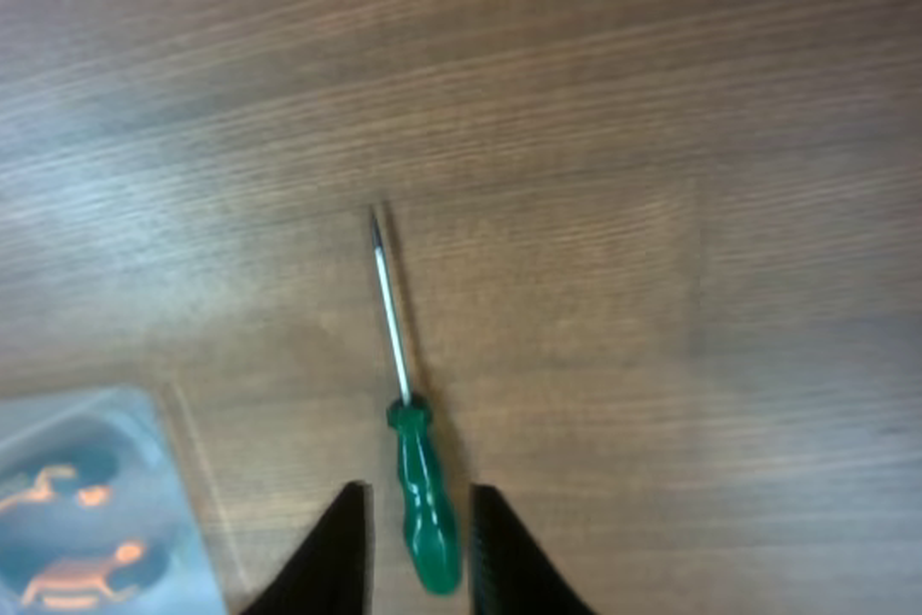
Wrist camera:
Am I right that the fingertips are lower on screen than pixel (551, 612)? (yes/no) No.
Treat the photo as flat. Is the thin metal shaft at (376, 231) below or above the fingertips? The thin metal shaft at (376, 231) appears above the fingertips in the photo.
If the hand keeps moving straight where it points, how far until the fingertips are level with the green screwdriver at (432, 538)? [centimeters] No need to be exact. Roughly 7 cm ahead of the tips.
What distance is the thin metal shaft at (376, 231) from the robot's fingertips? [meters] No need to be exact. 0.10 m away.
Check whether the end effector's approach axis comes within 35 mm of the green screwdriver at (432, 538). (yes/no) No
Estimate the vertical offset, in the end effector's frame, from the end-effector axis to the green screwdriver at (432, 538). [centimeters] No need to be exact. Move the gripper 8 cm down.
